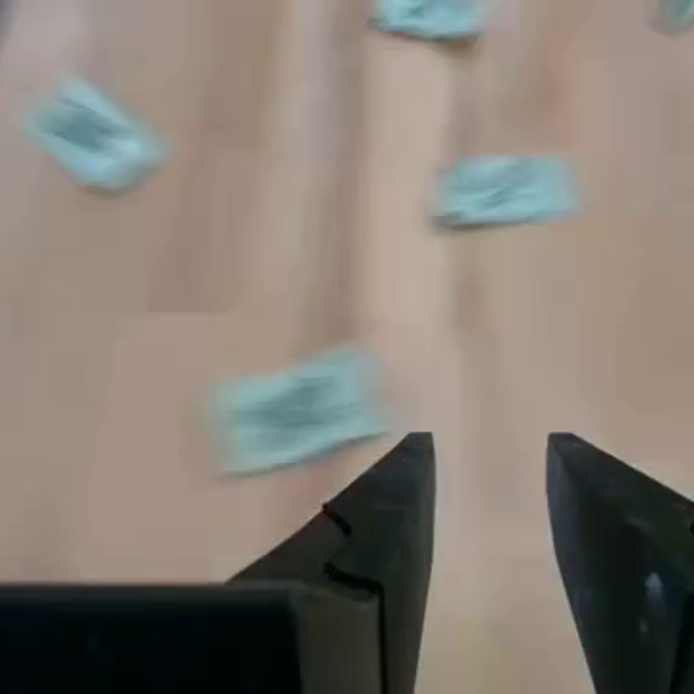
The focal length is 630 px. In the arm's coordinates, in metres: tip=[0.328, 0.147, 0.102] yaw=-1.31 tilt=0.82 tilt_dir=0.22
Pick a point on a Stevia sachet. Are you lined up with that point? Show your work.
Stevia sachet: pixel (295, 409)
Where the gripper would land if it went straight down: (445, 555)
Gap right in the image ≈ -0.053 m
Gap up in the image ≈ 0.049 m
Image right, in the arm's axes = (cos(yaw), sin(yaw)) = (cos(-1.31), sin(-1.31)) = (0.258, -0.966)
Image up, in the arm's axes = (-sin(yaw), cos(yaw)) = (0.966, 0.258)
Move = gap right · image right + gap up · image up = -0.053 · (0.258, -0.966) + 0.049 · (0.966, 0.258) = (0.034, 0.064) m
Target = tip + move = (0.328, 0.147) + (0.034, 0.064) = (0.362, 0.211) m
Length of the move = √(0.034² + 0.064²) = 0.072 m
Lined up (within 0.02 m)? 0.072 ≥ 0.02, so no
